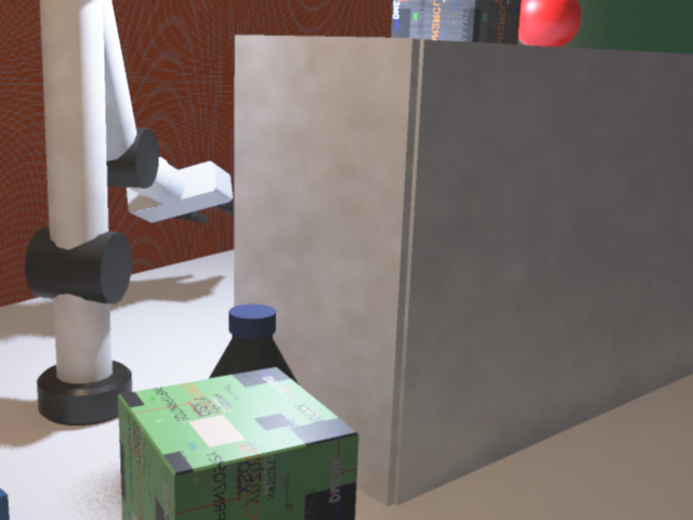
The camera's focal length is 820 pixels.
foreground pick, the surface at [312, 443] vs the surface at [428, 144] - The surface at [312, 443]
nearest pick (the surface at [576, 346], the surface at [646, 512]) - The surface at [646, 512]
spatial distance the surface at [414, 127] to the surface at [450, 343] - 0.173 m
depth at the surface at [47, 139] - 0.699 m
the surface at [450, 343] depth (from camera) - 0.627 m
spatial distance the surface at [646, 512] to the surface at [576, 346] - 0.165 m
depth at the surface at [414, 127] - 0.557 m
